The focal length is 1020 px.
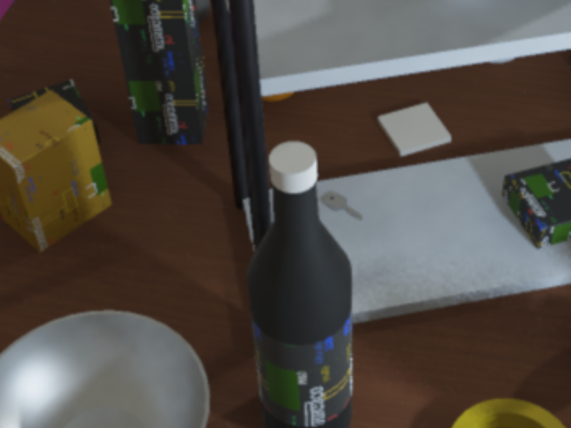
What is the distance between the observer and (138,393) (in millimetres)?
884

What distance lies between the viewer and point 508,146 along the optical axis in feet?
3.548

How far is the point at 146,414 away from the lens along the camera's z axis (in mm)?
875

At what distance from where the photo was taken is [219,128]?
1.121 meters

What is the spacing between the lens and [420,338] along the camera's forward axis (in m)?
0.920

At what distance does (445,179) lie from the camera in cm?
103.3

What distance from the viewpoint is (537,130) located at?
3.597 ft
